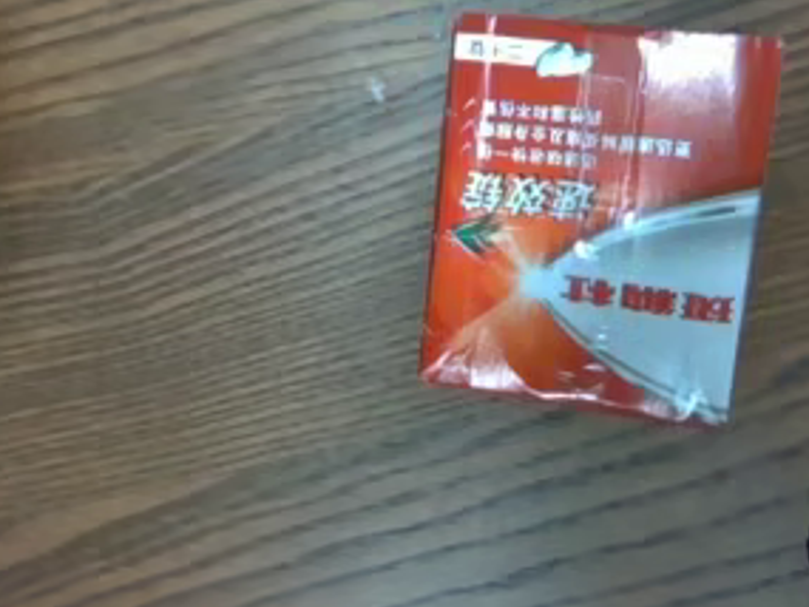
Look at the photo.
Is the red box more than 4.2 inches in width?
nope

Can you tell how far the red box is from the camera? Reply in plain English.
7.9 inches.

